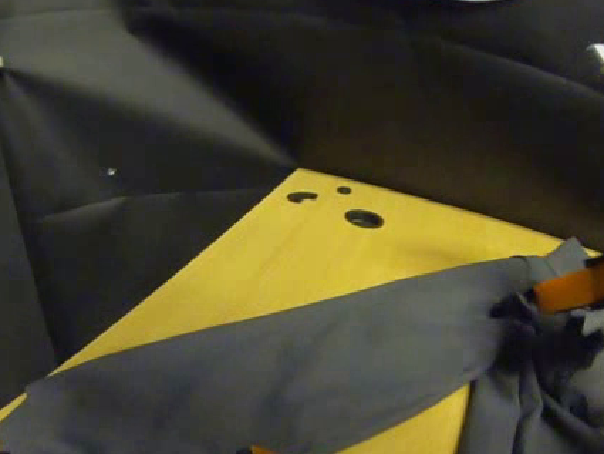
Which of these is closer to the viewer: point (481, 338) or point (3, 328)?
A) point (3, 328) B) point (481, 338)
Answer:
B
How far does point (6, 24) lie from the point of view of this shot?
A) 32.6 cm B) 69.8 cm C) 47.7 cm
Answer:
C
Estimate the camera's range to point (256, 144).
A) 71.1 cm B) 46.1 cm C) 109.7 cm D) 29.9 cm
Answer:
A
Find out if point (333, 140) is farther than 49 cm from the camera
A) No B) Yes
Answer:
B
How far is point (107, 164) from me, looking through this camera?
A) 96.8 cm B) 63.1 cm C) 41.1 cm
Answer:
B
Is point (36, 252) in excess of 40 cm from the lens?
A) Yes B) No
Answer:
A
